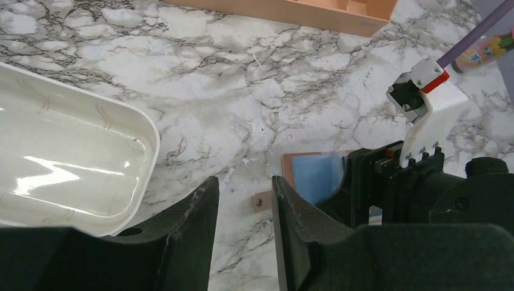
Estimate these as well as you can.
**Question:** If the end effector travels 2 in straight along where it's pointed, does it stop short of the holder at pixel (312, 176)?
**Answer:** yes

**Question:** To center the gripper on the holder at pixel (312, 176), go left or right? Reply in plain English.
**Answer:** To line up with the holder at pixel (312, 176), the gripper must shift right.

